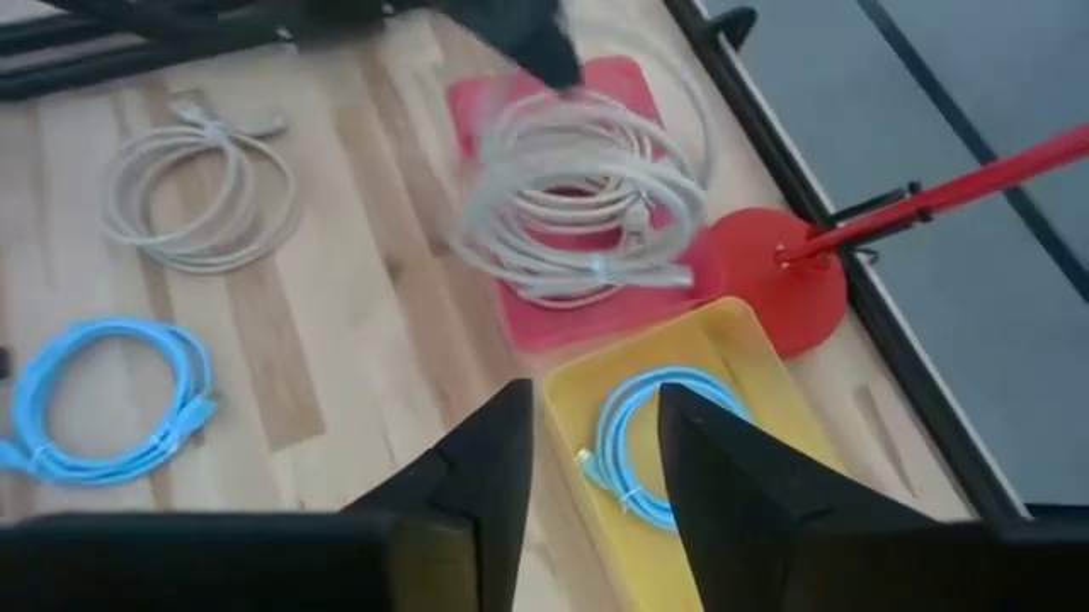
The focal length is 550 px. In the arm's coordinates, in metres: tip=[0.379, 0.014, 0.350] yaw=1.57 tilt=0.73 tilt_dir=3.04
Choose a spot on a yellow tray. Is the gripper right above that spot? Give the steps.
Yellow tray: at (712, 340)
Spot straight below the gripper: (516, 492)
Offset right in the picture ~ 0.175 m
Offset up in the picture ~ 0.132 m
Picture right, in the arm's axes = (cos(yaw), sin(yaw)) = (cos(1.57), sin(1.57)) = (0.001, 1.000)
Picture up, in the arm's axes = (-sin(yaw), cos(yaw)) = (-1.000, 0.001)
Move = offset right * picture right + offset up * picture up = 0.175 * (0.001, 1.000) + 0.132 * (-1.000, 0.001) = (-0.132, 0.175) m
Target = tip + move = (0.379, 0.014) + (-0.132, 0.175) = (0.247, 0.189) m
Distance to move = sqrt((-0.132)**2 + 0.175**2) = 0.219 m
Lined up (within 0.02 m)? 0.219 >= 0.02, so no
